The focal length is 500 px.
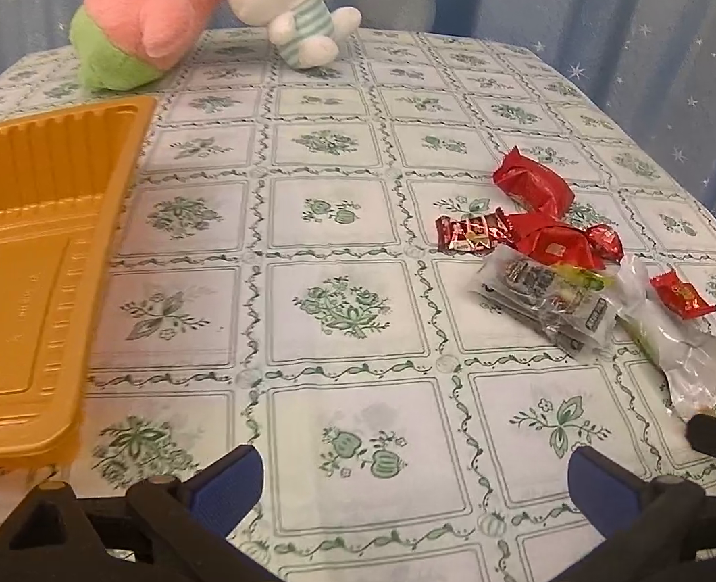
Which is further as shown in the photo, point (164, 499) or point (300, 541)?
point (300, 541)

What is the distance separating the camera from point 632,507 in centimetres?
8.8

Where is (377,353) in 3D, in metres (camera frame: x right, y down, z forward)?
(0.010, 0.032, 0.258)

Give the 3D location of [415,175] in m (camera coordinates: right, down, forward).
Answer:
(0.043, -0.089, 0.378)

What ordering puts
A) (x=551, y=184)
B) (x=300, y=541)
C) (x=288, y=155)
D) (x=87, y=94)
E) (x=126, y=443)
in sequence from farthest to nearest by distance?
1. (x=87, y=94)
2. (x=288, y=155)
3. (x=551, y=184)
4. (x=126, y=443)
5. (x=300, y=541)

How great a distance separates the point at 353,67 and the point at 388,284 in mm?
348

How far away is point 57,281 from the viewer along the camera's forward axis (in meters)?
0.277

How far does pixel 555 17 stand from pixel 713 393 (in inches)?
27.41

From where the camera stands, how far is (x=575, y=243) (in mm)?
313

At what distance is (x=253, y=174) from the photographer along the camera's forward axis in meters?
0.362

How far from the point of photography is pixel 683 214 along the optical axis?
39.6cm

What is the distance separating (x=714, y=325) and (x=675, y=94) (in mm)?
654

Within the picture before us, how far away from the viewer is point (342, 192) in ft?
1.165

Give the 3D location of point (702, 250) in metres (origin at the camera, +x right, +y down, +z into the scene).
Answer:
(0.293, -0.041, 0.359)

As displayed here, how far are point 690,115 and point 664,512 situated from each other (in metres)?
0.927

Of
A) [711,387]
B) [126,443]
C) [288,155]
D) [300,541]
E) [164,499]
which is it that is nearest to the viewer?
[164,499]

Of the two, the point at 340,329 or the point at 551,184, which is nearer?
the point at 340,329

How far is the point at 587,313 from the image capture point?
264mm

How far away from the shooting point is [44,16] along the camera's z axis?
74.4 centimetres

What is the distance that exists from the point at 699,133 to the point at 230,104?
0.802m

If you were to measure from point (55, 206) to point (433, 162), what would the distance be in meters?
0.298

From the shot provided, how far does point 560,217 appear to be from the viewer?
35.2 centimetres
